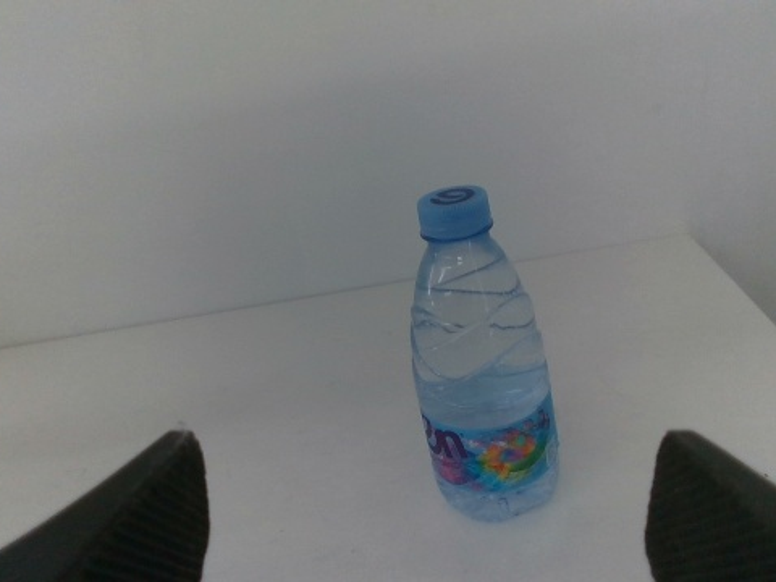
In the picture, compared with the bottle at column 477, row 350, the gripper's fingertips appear lower.
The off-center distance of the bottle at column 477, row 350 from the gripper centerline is 3.2cm to the right.
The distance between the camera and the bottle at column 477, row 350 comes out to 33.1cm.
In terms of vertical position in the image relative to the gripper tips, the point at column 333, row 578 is further down.
